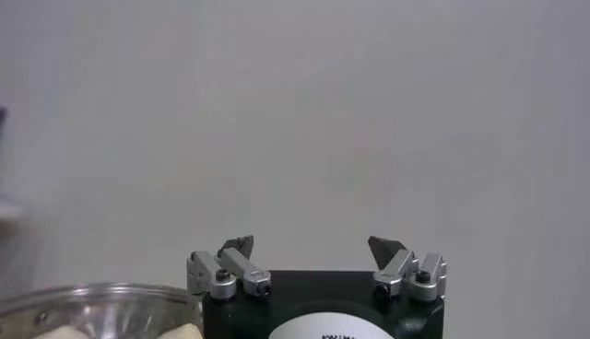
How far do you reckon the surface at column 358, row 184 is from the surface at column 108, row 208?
Best guess: 55.1 cm.
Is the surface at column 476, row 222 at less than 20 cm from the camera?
no
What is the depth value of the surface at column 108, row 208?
About 67.3 cm from the camera.
